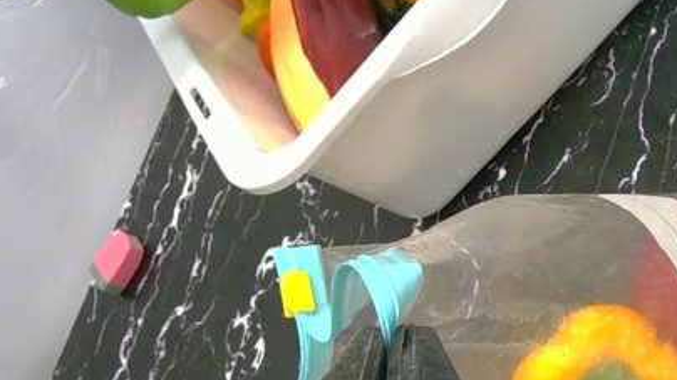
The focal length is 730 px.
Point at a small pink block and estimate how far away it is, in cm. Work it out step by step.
Pixel: (118, 261)
Edges: (102, 289), (132, 237)
Span in the image = √((132 − 102)² + (289 − 237)²) = 60 px
Actual span ≈ 5.6 cm
Distance = focal length × actual span ÷ span in the image = 730 × 5.6 ÷ 60 = 68.1 cm
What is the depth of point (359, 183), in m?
0.431
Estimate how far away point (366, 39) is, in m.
0.472
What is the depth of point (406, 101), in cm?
38.9
